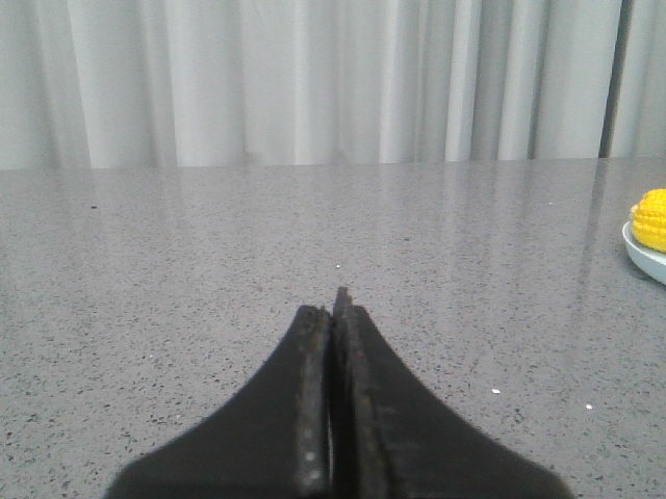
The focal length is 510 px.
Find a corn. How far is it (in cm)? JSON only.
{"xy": [648, 213], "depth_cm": 41.6}
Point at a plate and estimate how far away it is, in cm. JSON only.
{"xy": [648, 260], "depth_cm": 37.7}
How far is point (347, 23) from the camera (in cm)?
75.3
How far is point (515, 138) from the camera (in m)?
0.804
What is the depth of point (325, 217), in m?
0.539
